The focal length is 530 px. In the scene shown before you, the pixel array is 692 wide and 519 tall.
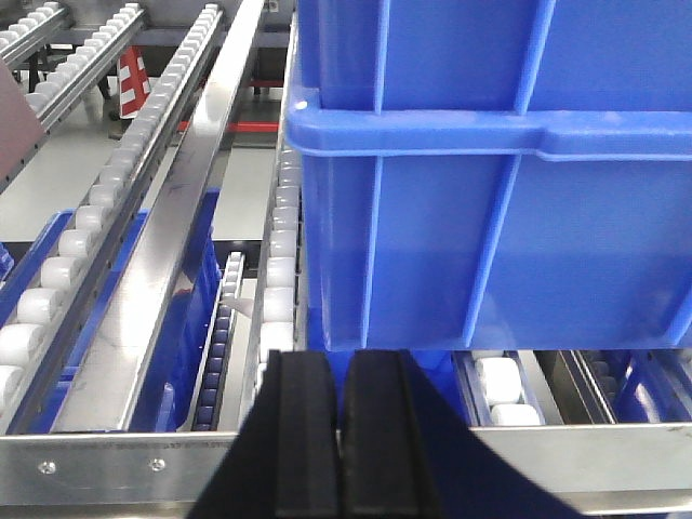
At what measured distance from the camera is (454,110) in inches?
9.81

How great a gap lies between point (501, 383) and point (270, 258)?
211 mm

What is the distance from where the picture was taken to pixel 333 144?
0.243 meters

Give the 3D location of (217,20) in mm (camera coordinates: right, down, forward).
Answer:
(-245, -422, 1032)

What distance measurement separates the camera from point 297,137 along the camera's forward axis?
0.252 meters

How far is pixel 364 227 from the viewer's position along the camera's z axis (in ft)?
0.930

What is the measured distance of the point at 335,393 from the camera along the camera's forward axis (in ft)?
0.334

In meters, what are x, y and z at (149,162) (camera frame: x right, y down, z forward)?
(-0.218, -0.085, 0.596)

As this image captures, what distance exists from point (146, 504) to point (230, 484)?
0.274 metres

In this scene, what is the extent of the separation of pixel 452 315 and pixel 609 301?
0.092 m

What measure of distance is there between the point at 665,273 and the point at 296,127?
22.5 centimetres

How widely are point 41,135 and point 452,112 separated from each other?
579 millimetres

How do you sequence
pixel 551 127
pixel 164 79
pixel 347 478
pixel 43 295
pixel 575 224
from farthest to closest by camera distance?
pixel 164 79
pixel 43 295
pixel 575 224
pixel 551 127
pixel 347 478

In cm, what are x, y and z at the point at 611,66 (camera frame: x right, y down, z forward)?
(11.8, -7.6, 23.8)

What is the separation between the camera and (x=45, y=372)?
0.363 meters

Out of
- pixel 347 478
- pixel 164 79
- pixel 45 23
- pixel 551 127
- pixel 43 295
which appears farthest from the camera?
pixel 45 23

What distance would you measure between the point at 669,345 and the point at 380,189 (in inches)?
8.63

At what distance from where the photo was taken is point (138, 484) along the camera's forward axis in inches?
11.57

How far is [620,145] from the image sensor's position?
0.776 feet

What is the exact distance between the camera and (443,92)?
247 mm

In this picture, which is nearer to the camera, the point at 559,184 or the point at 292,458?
the point at 292,458

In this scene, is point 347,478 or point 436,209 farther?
point 436,209

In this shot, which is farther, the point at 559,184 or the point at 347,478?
the point at 559,184
